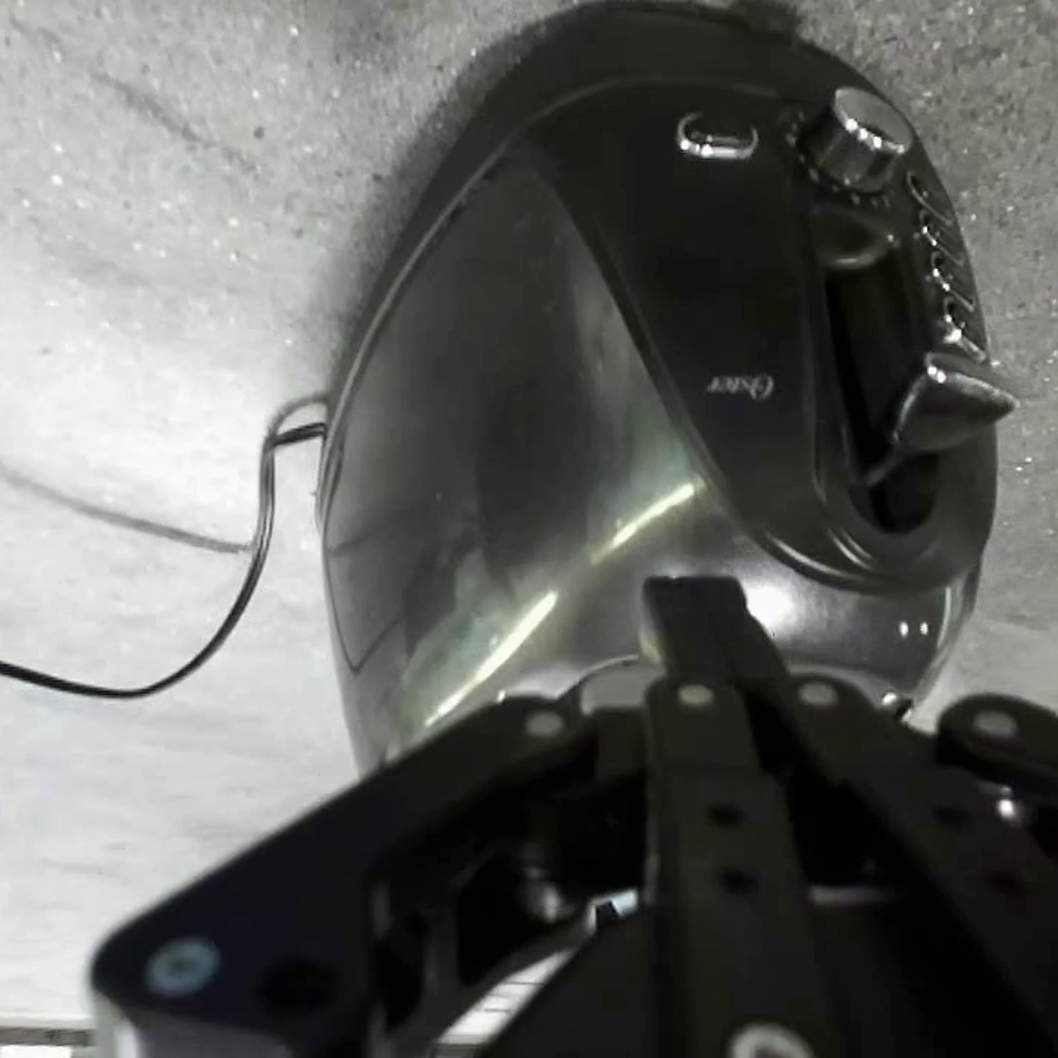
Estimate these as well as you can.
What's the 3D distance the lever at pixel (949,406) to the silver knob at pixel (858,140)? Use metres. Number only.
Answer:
0.070
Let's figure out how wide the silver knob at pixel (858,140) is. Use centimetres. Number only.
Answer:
2.3
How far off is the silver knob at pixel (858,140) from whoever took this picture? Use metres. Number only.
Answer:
0.265
